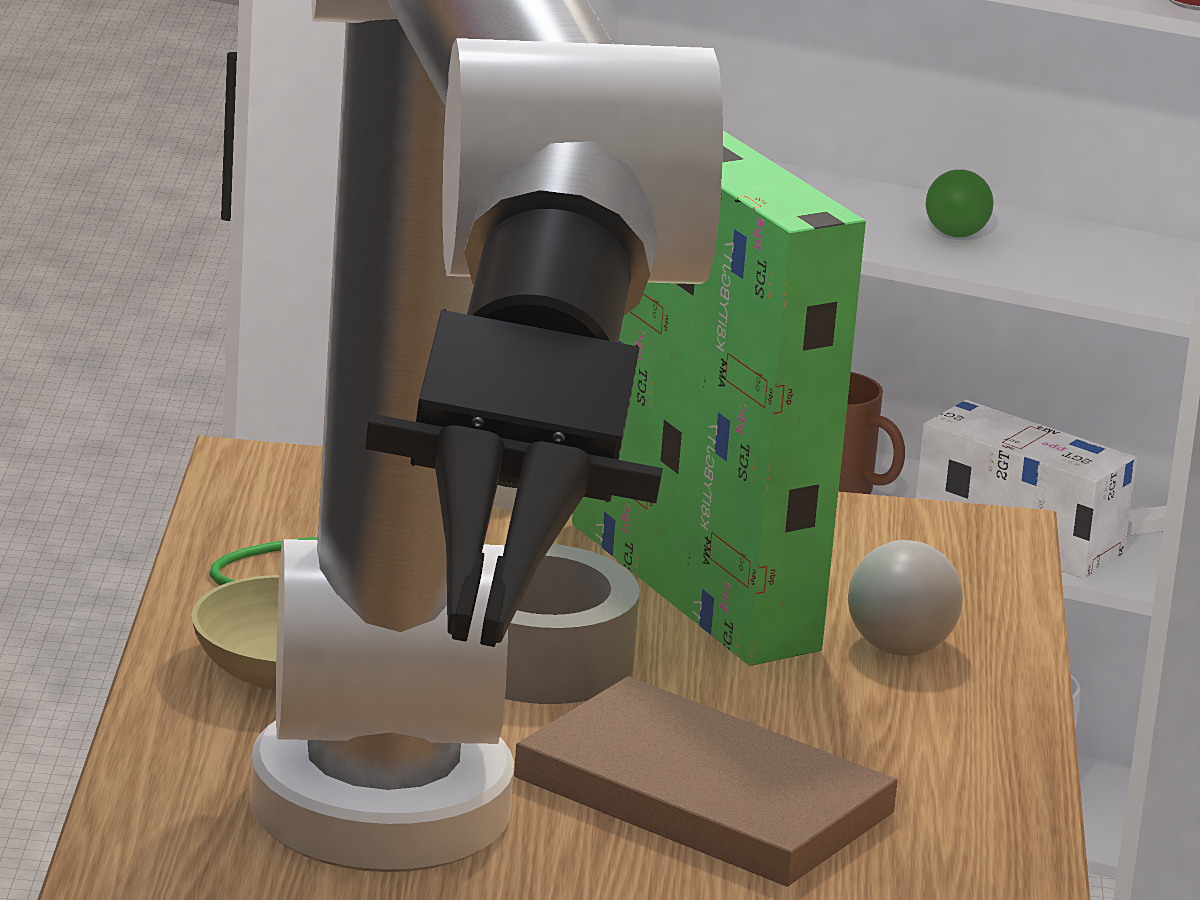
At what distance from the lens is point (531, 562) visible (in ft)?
5.834

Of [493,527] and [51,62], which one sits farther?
[51,62]

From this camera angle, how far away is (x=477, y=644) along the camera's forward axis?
2265mm

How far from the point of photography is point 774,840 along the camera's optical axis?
90.98 inches

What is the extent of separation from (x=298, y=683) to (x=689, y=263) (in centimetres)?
41.7

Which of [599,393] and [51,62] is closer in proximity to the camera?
[599,393]

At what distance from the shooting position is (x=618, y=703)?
243.9cm

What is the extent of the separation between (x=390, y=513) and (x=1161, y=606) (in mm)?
1175

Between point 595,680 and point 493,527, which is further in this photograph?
point 493,527

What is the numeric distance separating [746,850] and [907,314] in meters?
1.572

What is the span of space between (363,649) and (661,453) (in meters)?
0.377

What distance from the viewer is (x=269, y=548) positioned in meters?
2.627

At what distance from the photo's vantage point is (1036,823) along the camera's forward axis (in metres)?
2.393

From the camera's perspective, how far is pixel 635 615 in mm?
2502

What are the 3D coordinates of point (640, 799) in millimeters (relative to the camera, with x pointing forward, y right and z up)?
(2350, 22, -186)

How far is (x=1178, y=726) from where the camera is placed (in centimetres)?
335.8

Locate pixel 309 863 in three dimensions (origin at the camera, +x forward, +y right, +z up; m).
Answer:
(2.299, -0.151, -0.215)
